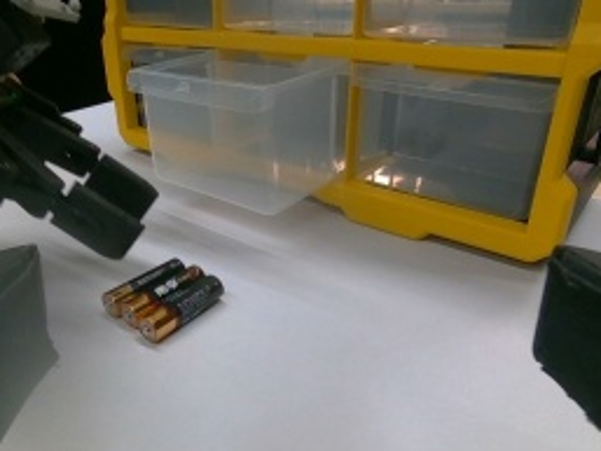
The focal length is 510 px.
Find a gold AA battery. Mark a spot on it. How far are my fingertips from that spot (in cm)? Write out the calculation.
Where the fingertips would meet: at (282, 258), depth ≈ 11.2 cm
Gold AA battery: at (185, 304), depth ≈ 25.2 cm
Ahead = object depth − fingertip depth = 25.2 − 11.2 = 14.0 cm
Right of the fingertips ≈ -3.7 cm
Down from the fingertips ≈ 3.1 cm
Distance = √(ahead² + right² + down²) = √(14.0² + (-3.7)² + 3.1²) = 14.8 cm
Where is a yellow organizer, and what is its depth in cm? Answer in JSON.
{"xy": [438, 52], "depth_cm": 28.1}
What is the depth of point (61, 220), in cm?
24.4
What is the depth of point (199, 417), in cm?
20.1
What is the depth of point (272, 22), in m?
0.362
